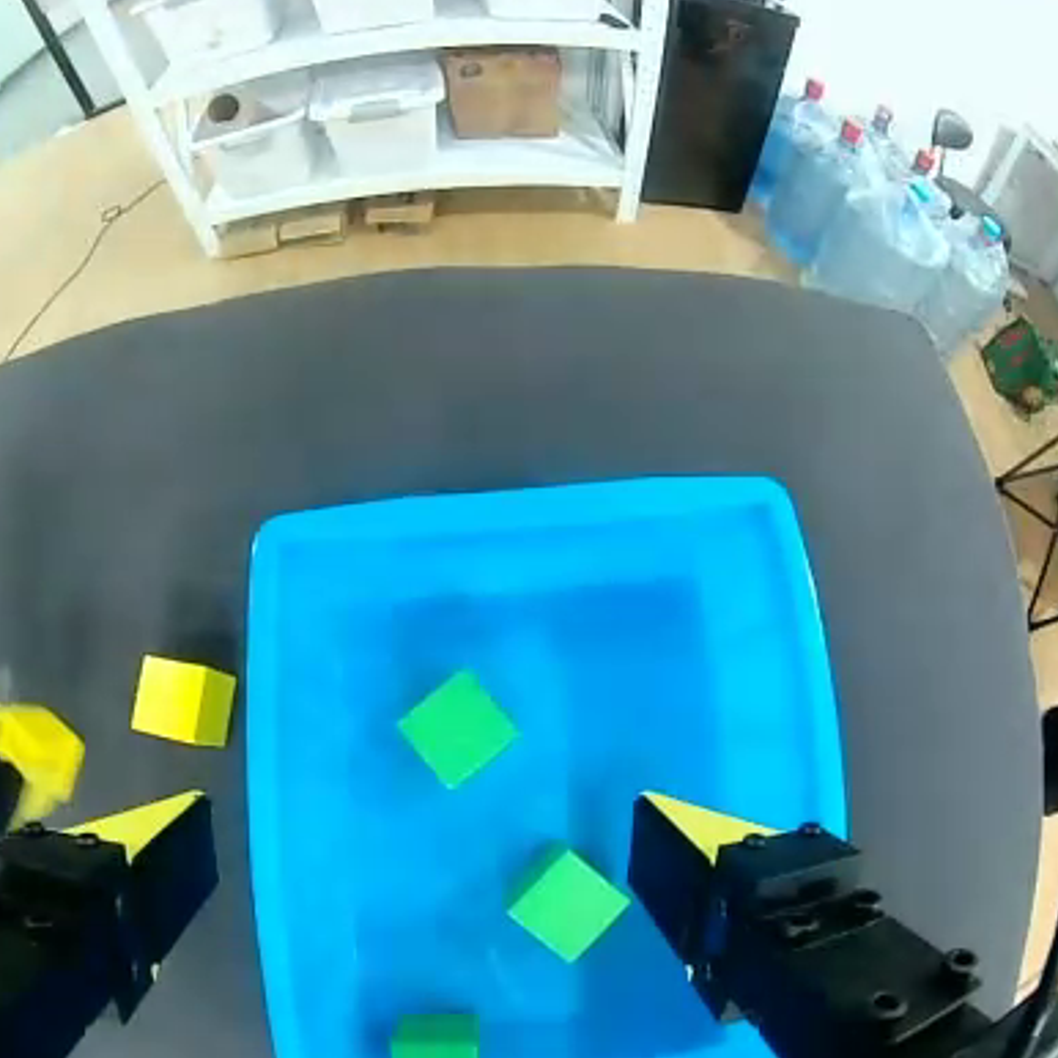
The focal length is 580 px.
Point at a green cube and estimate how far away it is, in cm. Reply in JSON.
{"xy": [459, 727], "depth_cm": 18.2}
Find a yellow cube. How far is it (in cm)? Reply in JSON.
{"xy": [185, 700], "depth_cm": 20.1}
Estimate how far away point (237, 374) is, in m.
0.277
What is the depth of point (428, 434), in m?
0.255
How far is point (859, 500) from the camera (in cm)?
22.9
